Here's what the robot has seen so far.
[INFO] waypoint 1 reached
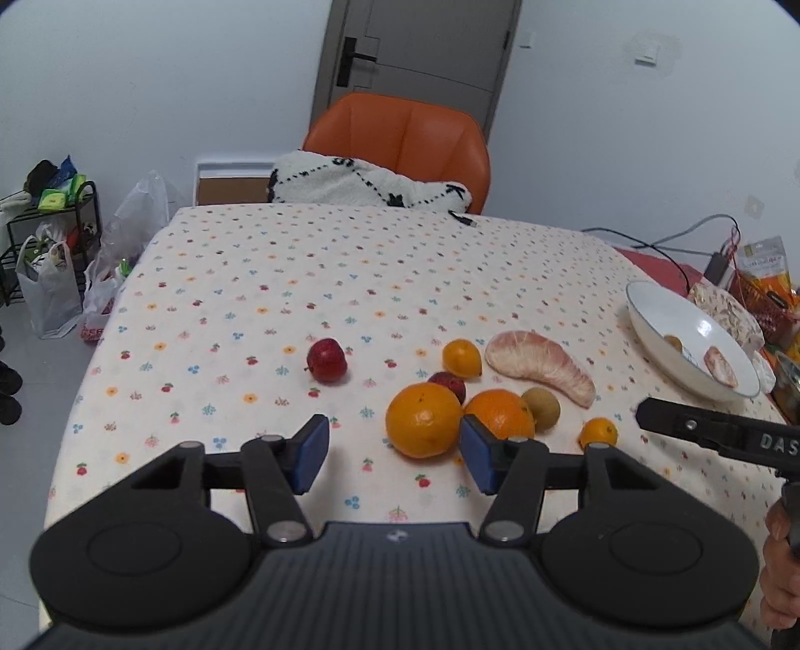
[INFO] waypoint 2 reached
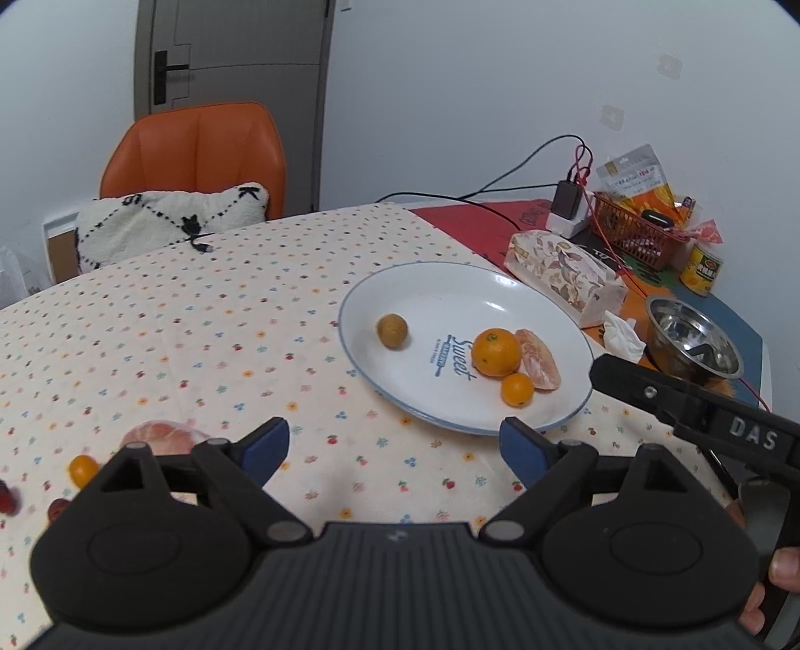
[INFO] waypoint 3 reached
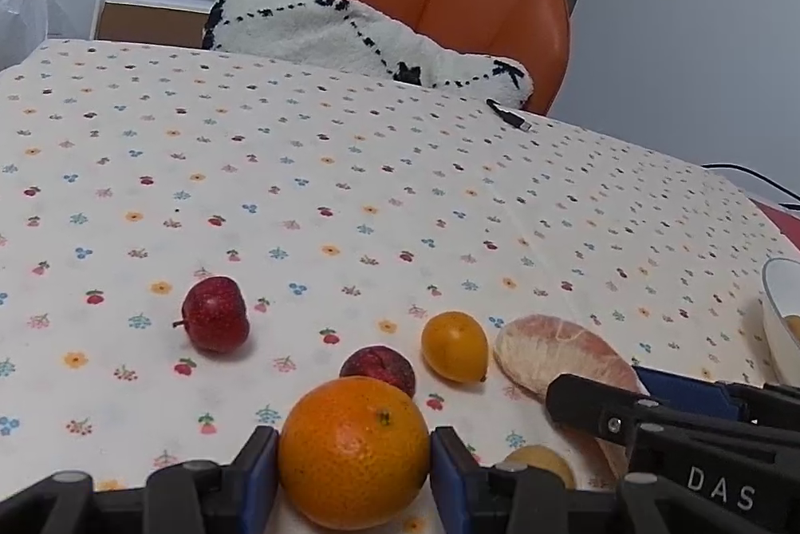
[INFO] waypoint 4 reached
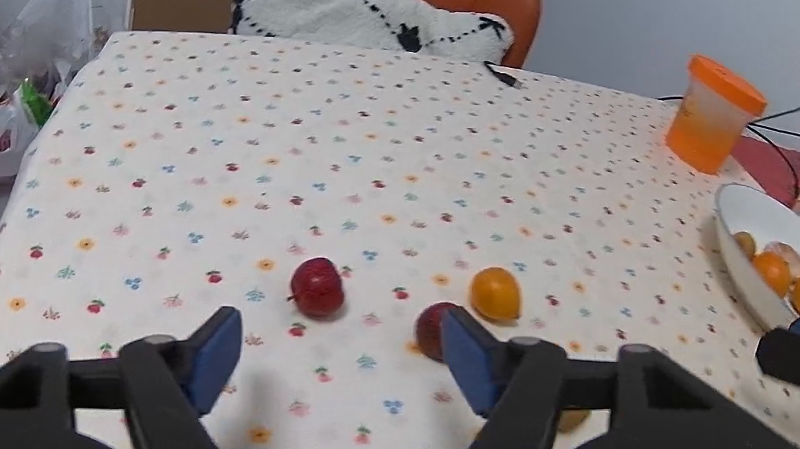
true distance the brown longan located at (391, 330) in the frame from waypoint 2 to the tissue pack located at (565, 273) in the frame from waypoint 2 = 22 centimeters.
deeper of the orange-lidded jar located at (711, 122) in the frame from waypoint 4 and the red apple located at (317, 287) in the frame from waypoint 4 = The orange-lidded jar.
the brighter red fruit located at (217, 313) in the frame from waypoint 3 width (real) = 2 centimeters.
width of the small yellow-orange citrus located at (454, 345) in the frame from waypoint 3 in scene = 3 centimeters.
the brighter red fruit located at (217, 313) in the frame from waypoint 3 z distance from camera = 19 centimeters.
